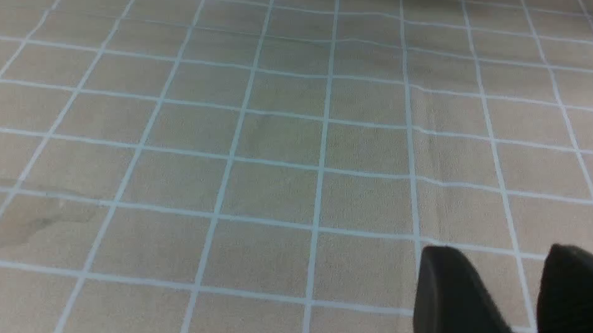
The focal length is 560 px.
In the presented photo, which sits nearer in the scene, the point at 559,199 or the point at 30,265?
the point at 30,265

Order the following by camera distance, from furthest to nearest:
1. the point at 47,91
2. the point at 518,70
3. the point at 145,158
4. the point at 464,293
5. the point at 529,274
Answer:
the point at 518,70 → the point at 47,91 → the point at 145,158 → the point at 529,274 → the point at 464,293

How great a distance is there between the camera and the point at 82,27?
0.368 meters

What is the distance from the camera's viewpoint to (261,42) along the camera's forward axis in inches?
14.67

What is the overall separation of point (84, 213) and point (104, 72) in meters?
0.109

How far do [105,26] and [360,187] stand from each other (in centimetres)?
20.8

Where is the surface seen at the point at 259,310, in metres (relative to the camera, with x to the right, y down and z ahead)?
(-0.015, 0.061, 0.237)

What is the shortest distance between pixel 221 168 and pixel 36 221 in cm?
9.0

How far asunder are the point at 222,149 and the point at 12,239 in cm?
10.8

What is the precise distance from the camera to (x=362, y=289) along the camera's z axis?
248 millimetres

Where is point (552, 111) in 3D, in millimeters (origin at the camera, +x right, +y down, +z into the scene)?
(156, -33, 345)

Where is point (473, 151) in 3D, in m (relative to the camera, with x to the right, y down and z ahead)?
(0.099, -0.008, 0.315)

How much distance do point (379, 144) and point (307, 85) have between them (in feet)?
0.208

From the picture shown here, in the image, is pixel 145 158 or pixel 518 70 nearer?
pixel 145 158

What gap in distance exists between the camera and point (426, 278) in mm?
107

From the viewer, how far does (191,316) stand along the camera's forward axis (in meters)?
0.232

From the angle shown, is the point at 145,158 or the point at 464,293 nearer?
the point at 464,293

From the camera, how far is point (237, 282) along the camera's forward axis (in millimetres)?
245

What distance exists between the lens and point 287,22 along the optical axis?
0.392 m

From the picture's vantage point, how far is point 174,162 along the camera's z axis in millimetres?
291

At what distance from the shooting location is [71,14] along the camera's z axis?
1.239ft

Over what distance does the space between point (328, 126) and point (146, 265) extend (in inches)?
5.12

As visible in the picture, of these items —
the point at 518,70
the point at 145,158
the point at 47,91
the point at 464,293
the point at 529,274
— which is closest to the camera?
the point at 464,293
